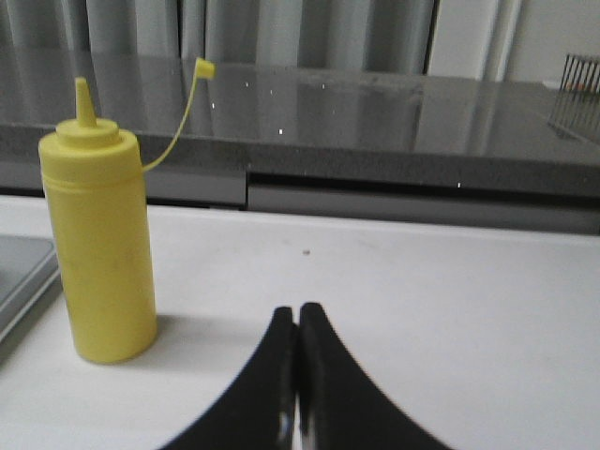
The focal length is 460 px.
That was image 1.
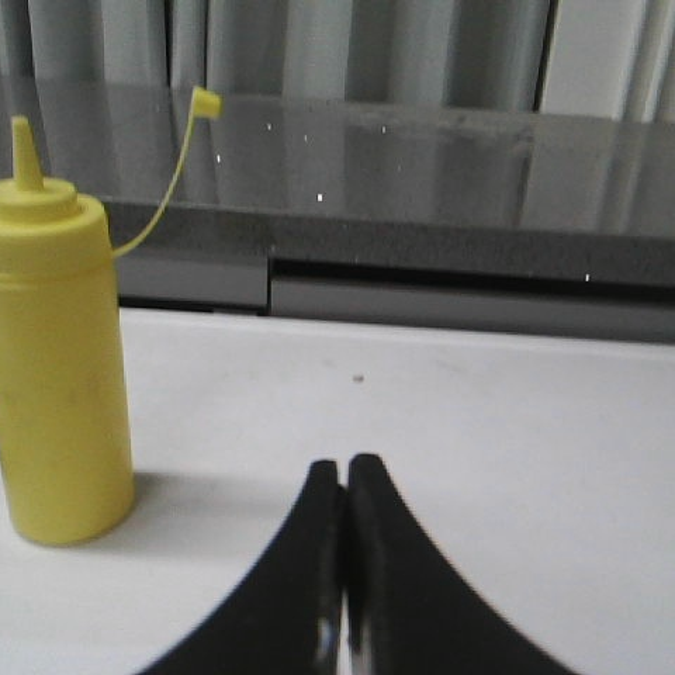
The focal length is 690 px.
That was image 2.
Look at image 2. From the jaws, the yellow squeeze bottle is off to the left as seen in the photo.
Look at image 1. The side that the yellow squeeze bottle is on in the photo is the left.
